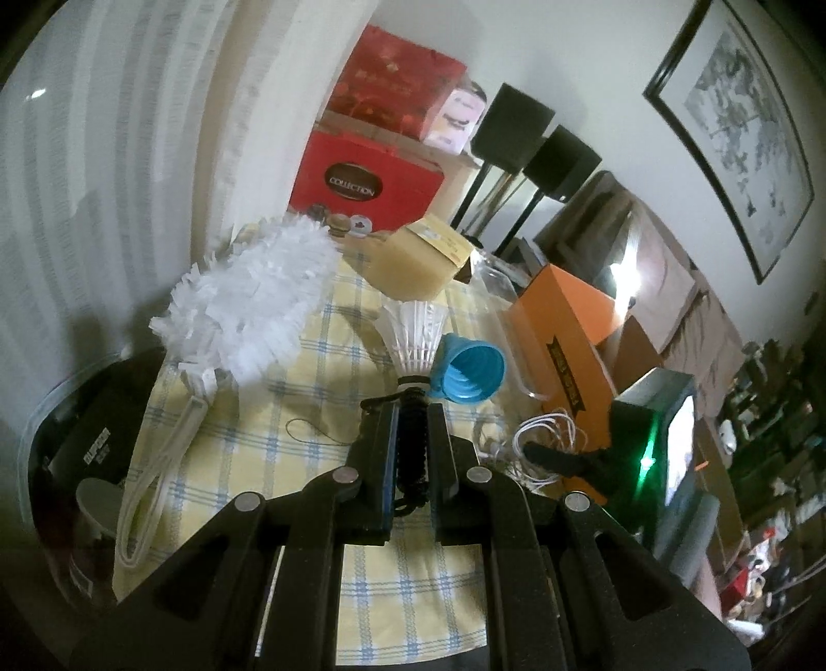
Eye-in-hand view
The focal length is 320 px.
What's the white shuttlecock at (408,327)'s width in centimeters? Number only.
5.0
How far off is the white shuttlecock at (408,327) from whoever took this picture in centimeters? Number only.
26.1
